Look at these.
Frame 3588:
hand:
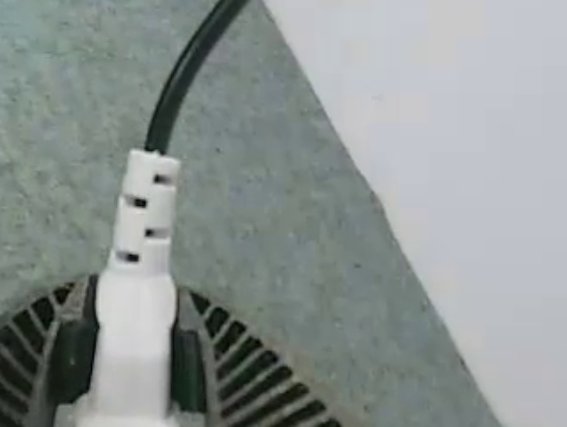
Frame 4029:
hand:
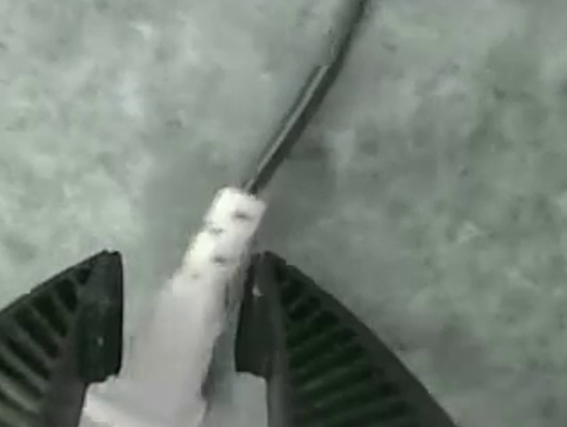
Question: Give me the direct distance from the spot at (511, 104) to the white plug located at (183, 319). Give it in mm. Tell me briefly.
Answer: ~61 millimetres

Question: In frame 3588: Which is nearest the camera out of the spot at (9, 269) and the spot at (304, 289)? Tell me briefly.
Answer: It looks like the spot at (9, 269) is nearer.

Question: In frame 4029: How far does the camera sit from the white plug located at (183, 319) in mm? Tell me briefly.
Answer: Roughly 124 millimetres from the viewpoint.

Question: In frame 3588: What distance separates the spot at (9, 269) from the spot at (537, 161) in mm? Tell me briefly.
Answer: Somewhere around 342 millimetres.

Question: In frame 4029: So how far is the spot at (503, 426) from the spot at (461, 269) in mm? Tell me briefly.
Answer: Looks like 26 millimetres.

